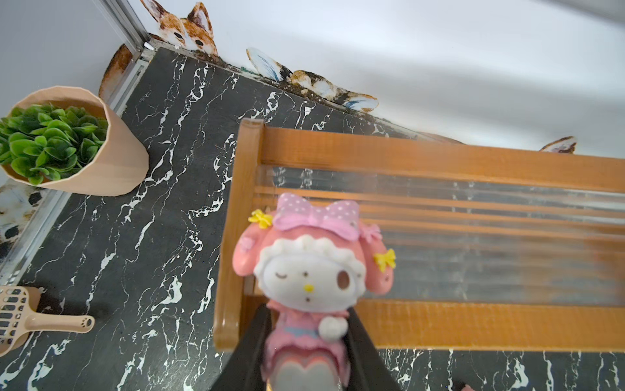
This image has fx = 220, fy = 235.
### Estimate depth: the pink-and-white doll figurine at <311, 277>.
about 6.5 centimetres

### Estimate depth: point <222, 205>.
about 40.0 centimetres

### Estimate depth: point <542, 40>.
about 27.7 centimetres

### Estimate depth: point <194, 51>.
about 48.0 centimetres

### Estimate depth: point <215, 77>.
about 46.0 centimetres

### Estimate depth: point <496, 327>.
about 10.9 centimetres

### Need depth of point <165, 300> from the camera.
about 35.6 centimetres

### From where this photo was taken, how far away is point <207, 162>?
about 41.6 centimetres

